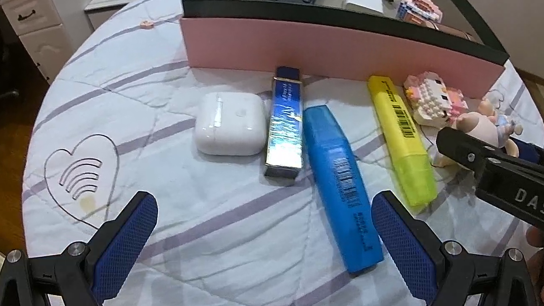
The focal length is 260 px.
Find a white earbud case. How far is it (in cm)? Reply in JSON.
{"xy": [228, 123], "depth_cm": 14.7}
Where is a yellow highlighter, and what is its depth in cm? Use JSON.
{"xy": [401, 136], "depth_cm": 14.9}
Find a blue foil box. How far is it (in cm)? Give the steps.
Pixel: (285, 123)
Edges: (269, 121), (302, 124)
Size in the image = √((302 - 269)² + (124 - 121)²) = 33 px
Physical size ≈ 2.0 cm
Depth = focal length × physical size / size in the image = 260 × 2.0 / 33 = 15.8 cm
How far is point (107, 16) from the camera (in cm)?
82.8
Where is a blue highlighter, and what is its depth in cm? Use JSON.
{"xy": [339, 183], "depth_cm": 13.2}
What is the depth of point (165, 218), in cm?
12.6
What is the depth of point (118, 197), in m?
0.130
